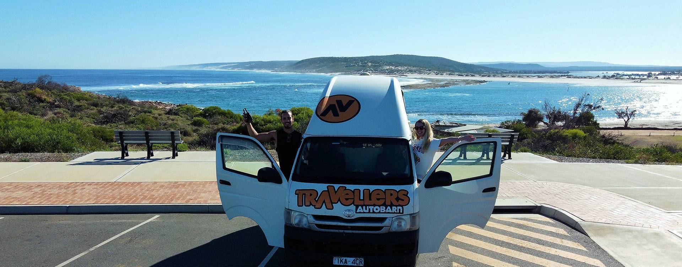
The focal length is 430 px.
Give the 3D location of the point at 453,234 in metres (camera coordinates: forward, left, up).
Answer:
(6.62, -1.75, -1.57)

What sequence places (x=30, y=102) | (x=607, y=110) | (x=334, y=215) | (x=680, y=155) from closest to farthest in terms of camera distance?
(x=334, y=215)
(x=680, y=155)
(x=30, y=102)
(x=607, y=110)

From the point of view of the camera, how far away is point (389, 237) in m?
4.41

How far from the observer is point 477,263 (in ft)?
18.3

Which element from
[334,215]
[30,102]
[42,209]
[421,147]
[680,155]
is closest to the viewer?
[334,215]

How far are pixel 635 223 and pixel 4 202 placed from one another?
1087cm

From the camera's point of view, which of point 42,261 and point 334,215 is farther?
point 42,261

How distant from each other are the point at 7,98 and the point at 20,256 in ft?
92.1

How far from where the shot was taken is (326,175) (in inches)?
190

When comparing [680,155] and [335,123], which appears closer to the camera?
[335,123]

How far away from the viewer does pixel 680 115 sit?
185ft

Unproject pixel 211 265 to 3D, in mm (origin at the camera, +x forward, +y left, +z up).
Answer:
(5504, 1666, -1705)

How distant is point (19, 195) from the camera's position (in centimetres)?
828

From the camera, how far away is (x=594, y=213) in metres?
7.33

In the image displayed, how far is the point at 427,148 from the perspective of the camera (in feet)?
20.5

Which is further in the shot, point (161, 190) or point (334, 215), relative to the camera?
point (161, 190)

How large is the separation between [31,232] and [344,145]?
521cm

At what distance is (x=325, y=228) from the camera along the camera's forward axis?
176 inches

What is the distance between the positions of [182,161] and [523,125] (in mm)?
20651

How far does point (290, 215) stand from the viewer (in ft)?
15.0

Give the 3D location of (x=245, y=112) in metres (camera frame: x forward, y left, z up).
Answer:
(6.53, 1.47, 0.32)

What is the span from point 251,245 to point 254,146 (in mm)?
1709

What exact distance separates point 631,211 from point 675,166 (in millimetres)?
6073
